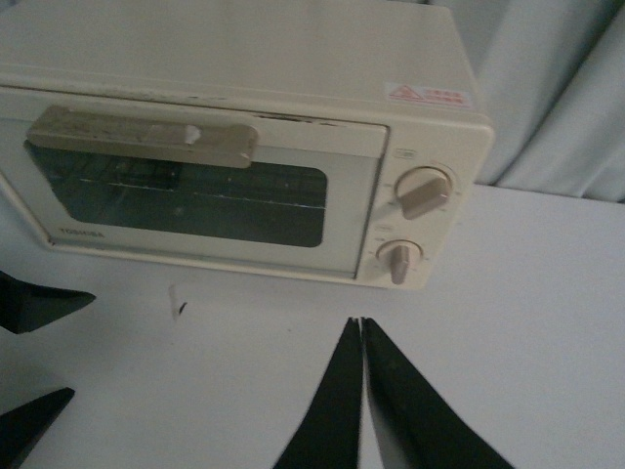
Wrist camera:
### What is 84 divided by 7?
12

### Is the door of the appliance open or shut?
Shut

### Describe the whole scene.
A cream-coloured toaster oven with a glass door and two knobs sits on a plain white surface. Pale curtain-like fabric hangs behind it at the upper right. Dark, pointed gripper parts reach in from the left and bottom edges.

### Can you tell how far the point at column 394, row 320 is from the camera? Use cm. Round it. Digits only.
37

### I'm trying to figure out if the point at column 510, row 271 or the point at column 260, row 405 is closer to the camera. Which?
point at column 260, row 405

### Distance of the point at column 600, row 20 from camera < 70 cm? Answer yes or no.
yes

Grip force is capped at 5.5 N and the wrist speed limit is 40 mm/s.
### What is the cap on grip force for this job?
5.5 N

### At what distance from the camera does the oven @ column 244, row 148 appear? Use cm. Round it. Digits only.
22

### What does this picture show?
A robot or hand-held gripper's view of a cream toaster oven on a white surface.

